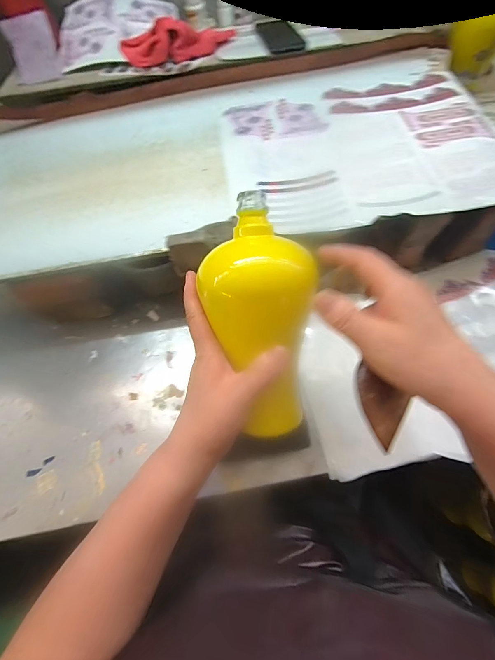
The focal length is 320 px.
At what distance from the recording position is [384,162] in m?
0.45

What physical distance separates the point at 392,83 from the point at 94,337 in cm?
65.2

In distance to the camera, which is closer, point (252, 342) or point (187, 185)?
point (252, 342)

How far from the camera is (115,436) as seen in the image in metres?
0.43

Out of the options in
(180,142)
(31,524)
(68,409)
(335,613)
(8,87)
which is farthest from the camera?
(8,87)

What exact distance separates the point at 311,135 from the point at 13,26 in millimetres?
586

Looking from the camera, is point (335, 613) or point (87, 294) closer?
point (335, 613)

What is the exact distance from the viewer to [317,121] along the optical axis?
0.51 meters

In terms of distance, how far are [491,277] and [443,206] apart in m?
0.18

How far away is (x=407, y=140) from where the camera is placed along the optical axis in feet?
1.53

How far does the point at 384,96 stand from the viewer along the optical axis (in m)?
0.52

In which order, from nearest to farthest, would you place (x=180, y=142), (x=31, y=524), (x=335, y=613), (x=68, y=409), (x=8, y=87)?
(x=335, y=613)
(x=31, y=524)
(x=68, y=409)
(x=180, y=142)
(x=8, y=87)

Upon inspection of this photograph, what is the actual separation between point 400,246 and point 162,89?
50.4 cm

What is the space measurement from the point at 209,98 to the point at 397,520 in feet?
2.35

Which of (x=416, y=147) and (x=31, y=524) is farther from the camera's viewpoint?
(x=416, y=147)

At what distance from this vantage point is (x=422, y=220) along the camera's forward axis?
0.45 meters

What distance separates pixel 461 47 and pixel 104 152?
642mm

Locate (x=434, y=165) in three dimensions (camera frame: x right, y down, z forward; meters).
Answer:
(0.259, -0.228, 0.438)

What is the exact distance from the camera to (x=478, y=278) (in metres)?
0.50

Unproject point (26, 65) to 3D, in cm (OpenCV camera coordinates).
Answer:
(-42.1, -50.4, 60.4)

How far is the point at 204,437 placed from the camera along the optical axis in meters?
0.25

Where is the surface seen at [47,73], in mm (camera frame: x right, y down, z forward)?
(-389, -498, 617)

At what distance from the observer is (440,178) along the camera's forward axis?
1.391ft
